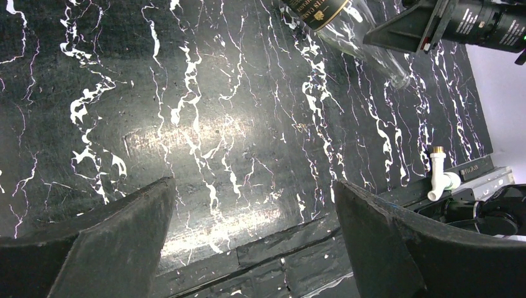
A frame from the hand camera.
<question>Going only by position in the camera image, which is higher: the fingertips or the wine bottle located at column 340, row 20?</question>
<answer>In the camera image, the wine bottle located at column 340, row 20 appears higher than the fingertips.</answer>
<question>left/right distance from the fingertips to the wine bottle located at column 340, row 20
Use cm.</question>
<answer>Just about 12 centimeters right.</answer>
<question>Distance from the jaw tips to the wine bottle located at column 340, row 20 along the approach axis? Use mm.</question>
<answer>Around 312 millimeters to go.</answer>
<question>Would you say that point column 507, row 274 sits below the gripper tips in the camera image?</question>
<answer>Yes.</answer>
